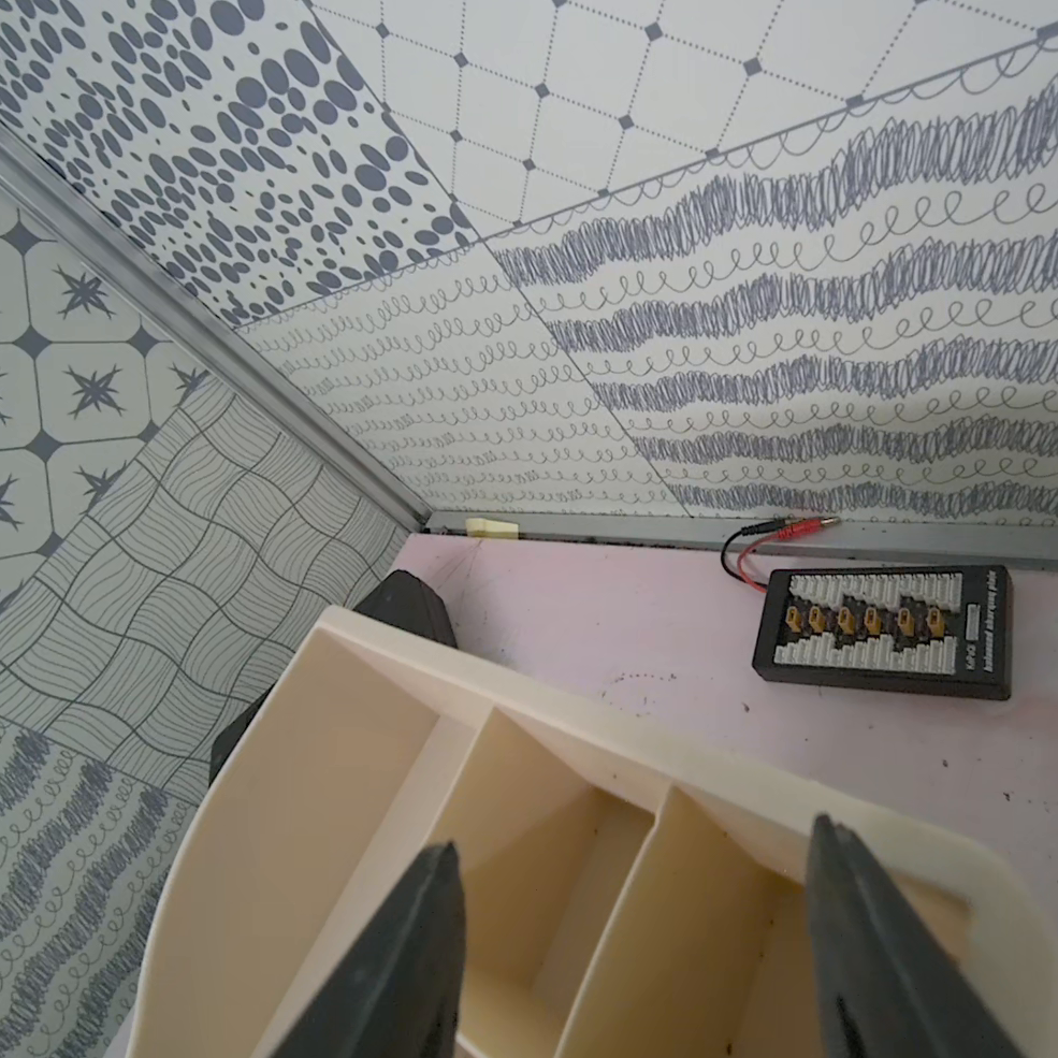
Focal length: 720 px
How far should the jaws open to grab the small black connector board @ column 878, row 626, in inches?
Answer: 2.7 in.
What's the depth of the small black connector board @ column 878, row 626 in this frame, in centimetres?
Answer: 41.7 cm.
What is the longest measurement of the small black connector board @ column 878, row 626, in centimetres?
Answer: 14.0 cm.
